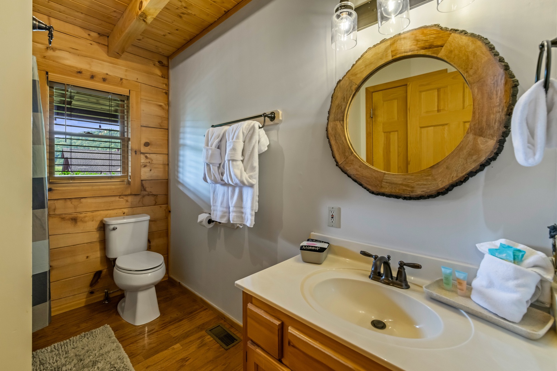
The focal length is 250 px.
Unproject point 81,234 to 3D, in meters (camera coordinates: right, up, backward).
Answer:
(-1.72, -0.42, -2.15)

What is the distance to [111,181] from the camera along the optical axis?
2.30 metres

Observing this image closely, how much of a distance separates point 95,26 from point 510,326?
3.20 m

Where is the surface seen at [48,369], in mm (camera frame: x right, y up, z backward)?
(-1344, -1078, -1442)

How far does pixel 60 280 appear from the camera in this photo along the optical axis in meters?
2.07

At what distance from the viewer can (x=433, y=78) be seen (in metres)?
0.97

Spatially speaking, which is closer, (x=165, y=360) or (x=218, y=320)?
(x=165, y=360)

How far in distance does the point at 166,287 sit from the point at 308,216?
1920mm

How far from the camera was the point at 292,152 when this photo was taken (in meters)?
1.50

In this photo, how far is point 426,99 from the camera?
98cm

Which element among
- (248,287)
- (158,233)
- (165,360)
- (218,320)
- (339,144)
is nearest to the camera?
(248,287)

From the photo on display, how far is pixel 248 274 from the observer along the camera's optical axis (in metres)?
1.77

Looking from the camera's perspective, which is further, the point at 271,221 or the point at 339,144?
the point at 271,221

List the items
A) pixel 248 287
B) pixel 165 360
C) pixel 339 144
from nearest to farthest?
pixel 248 287 → pixel 339 144 → pixel 165 360

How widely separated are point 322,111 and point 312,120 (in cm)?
8

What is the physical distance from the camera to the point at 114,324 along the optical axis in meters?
1.91

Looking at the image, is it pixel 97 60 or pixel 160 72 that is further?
pixel 160 72

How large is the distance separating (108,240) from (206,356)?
51.6 inches

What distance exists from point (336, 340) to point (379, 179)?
26.8 inches

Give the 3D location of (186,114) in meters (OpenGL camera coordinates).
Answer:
(-0.90, 0.70, -2.40)

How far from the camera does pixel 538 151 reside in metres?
0.63

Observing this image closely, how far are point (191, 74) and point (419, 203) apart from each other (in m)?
2.23

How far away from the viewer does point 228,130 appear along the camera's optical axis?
1.63 m
